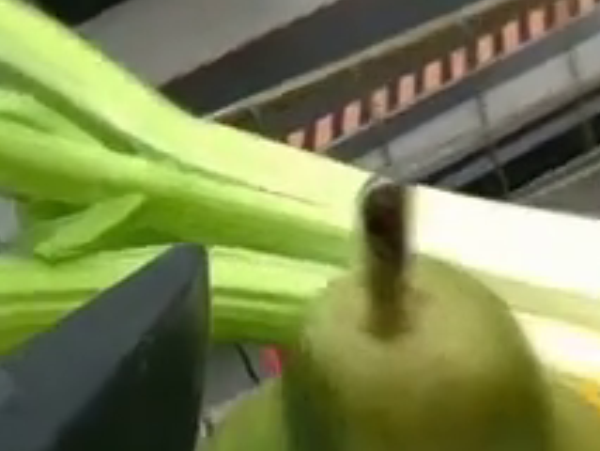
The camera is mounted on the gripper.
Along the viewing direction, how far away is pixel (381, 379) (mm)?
roughly 103 millimeters
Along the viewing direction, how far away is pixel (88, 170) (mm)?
roughly 178 millimeters
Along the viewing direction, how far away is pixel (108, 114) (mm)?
roughly 203 millimeters
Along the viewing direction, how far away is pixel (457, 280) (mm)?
roughly 110 millimeters
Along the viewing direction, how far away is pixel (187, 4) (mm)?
roughly 2414 millimeters
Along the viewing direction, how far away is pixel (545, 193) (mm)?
roughly 349 millimeters
